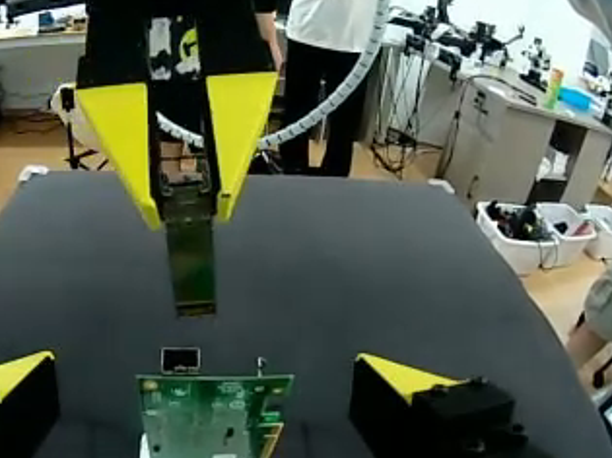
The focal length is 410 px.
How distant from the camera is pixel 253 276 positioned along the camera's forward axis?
1.407 feet

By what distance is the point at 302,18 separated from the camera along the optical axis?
1.370 m

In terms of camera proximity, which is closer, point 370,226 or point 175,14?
point 175,14

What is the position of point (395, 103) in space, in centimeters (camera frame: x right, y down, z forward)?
(61.3, -79.8, 255.9)

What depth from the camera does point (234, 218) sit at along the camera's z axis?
1.670 feet

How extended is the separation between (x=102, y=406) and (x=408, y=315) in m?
0.311

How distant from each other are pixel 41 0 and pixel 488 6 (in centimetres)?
324.5

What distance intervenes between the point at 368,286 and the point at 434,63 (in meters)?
1.991

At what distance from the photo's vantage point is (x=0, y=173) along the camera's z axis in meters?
1.773

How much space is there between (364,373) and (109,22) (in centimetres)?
13.7

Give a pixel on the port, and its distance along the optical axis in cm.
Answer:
[181,358], 16.0 cm

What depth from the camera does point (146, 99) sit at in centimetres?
10.2

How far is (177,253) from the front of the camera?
0.117 meters

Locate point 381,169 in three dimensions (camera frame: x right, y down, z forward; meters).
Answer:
(0.478, -0.357, 2.495)

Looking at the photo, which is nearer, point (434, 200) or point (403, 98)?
point (434, 200)

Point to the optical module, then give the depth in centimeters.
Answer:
[187,257], 11.8 centimeters

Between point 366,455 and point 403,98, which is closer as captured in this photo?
point 366,455

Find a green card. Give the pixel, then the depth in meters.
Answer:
[210,424], 0.181 meters

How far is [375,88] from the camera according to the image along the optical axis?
2520 millimetres

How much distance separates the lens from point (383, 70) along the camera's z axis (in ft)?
7.972
